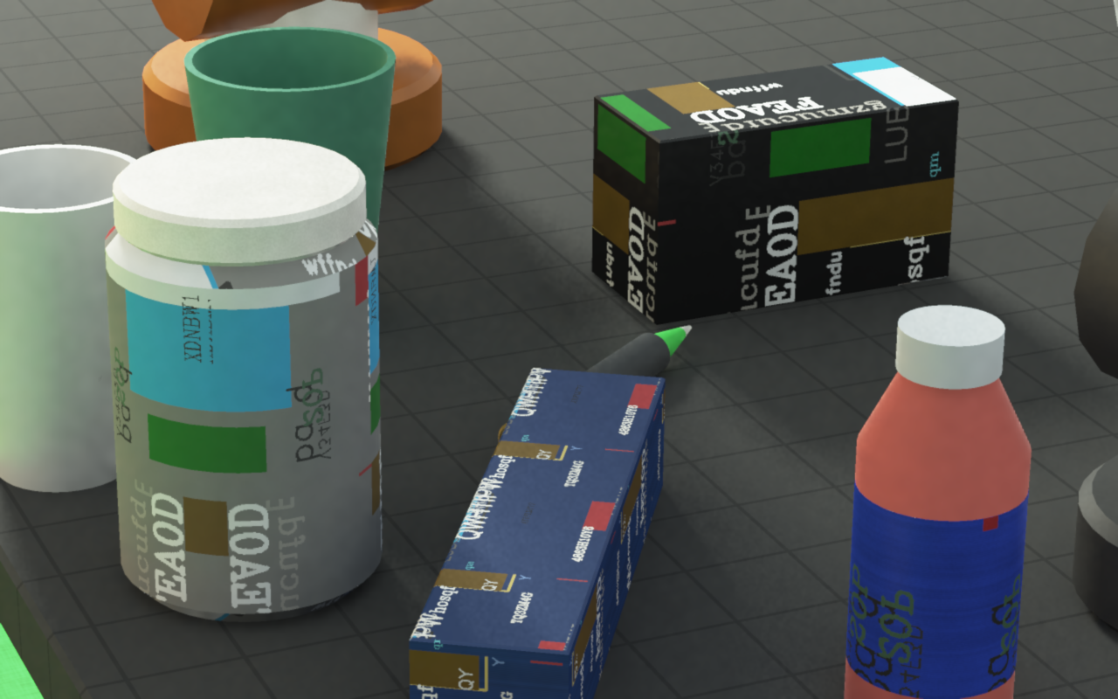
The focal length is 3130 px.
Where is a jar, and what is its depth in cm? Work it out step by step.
Location: (245, 377)
Endpoints: (239, 138), (247, 621)
Size in the image = sqrt((247 - 239)**2 + (621 - 138)**2) = 483 px
Physical size ~ 15.1 cm
Depth = focal length * physical size / size in the image = 3130 * 15.1 / 483 = 97.9 cm
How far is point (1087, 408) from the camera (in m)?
1.13
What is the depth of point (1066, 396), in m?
1.14
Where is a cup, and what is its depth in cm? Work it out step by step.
Location: (56, 316)
Endpoints: (68, 145), (68, 491)
Size in the image = 491 - 145 = 346 px
Physical size ~ 11.8 cm
Depth = focal length * physical size / size in the image = 3130 * 11.8 / 346 = 106.7 cm
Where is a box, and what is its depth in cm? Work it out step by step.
Location: (772, 188)
Endpoints: (592, 214), (954, 166)
Size in the image = sqrt((954 - 592)**2 + (214 - 166)**2) = 365 px
Physical size ~ 14.3 cm
Depth = focal length * physical size / size in the image = 3130 * 14.3 / 365 = 122.6 cm
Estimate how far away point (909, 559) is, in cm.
88.6
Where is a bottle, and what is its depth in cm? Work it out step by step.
Location: (939, 519)
Endpoints: (853, 499), (1026, 508)
Size in the image = sqrt((1026 - 853)**2 + (508 - 499)**2) = 173 px
Physical size ~ 4.9 cm
Depth = focal length * physical size / size in the image = 3130 * 4.9 / 173 = 88.7 cm
